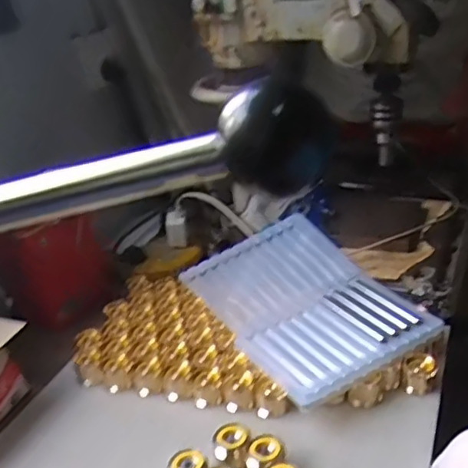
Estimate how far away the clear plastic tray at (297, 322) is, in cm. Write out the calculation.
Edge pixels: (181, 275), (444, 329)
Physical size ≈ 36.9 cm
Apparent size = √((444 - 181)² + (329 - 275)²) = 268 px
Focal length ≈ 580 px
Depth = focal length × physical size / apparent size = 580 × 36.9 / 268 = 79.9 cm
